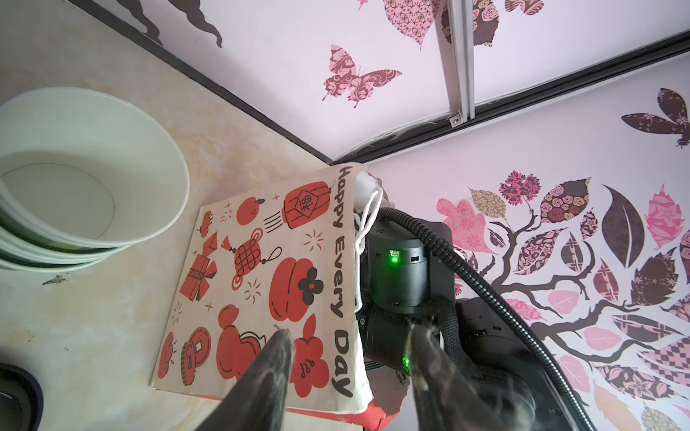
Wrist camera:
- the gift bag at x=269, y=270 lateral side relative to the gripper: Left
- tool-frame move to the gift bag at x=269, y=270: Left by 7.3 cm, then down by 6.6 cm, then forward by 11.8 cm
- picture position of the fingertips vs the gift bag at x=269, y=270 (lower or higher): Lower
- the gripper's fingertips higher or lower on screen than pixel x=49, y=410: Higher
